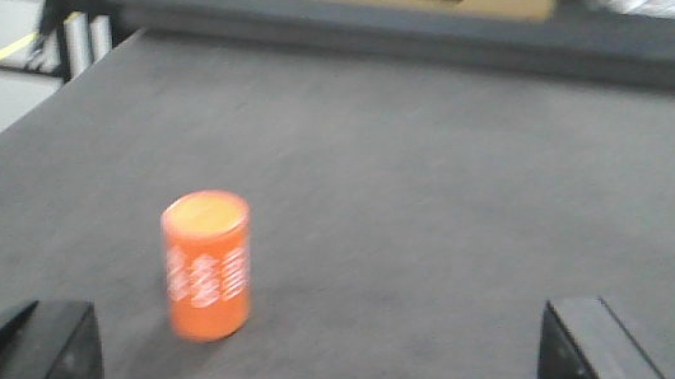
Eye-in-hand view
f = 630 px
Q: Tell me the actual length of the orange can. (Unit: centimetres) Roughly is fine. Answer in JSON.
A: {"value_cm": 9}
Q: How far does the orange can lie from the point of view of this shot? (Unit: centimetres) Roughly is fine. Answer in JSON.
A: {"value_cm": 36}
Q: Check whether the orange can measures more than 3 centimetres from side to side. Answer in JSON.
A: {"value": true}
